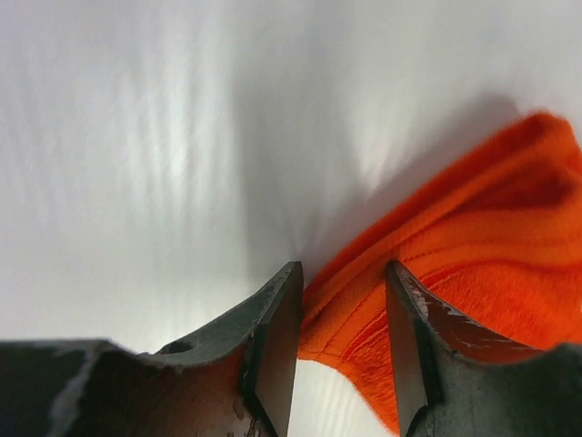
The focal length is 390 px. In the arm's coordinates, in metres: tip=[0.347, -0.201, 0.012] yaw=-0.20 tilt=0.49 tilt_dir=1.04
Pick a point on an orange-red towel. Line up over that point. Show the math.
Orange-red towel: pixel (504, 234)
Spot straight below the gripper: (342, 268)
Gap right in the image ≈ 0.062 m
Gap up in the image ≈ 0.012 m
Image right, in the arm's axes = (cos(yaw), sin(yaw)) = (cos(-0.20), sin(-0.20)) = (0.980, -0.199)
Image up, in the arm's axes = (-sin(yaw), cos(yaw)) = (0.199, 0.980)
Move = gap right × image right + gap up × image up = 0.062 × (0.980, -0.199) + 0.012 × (0.199, 0.980) = (0.063, -0.001) m
Target = tip + move = (0.347, -0.201) + (0.063, -0.001) = (0.410, -0.202) m
Distance to move = √(0.063² + (-0.001)²) = 0.063 m
Already lined up (within 0.02 m)? 0.063 ≥ 0.02, so no
